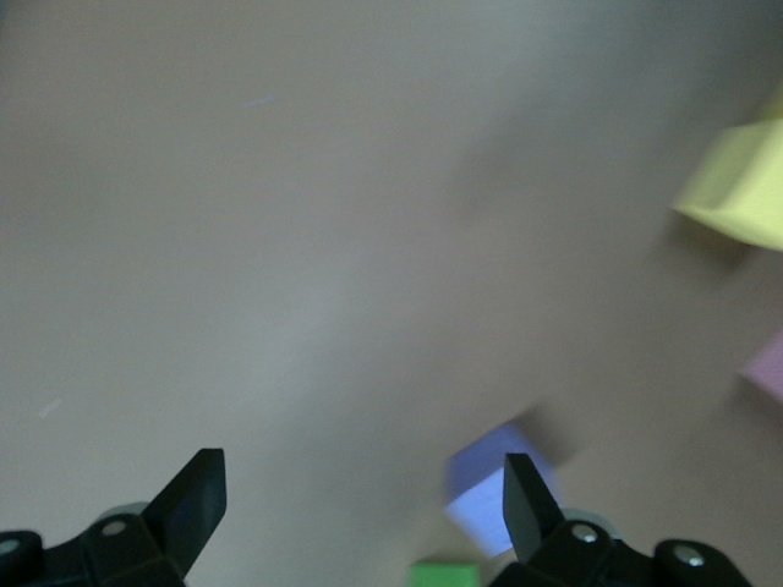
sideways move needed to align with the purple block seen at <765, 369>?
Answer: Right by 297 millimeters.
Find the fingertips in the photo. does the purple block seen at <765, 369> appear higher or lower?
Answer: Higher.
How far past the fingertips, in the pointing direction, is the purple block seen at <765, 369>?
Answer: 201 millimeters.
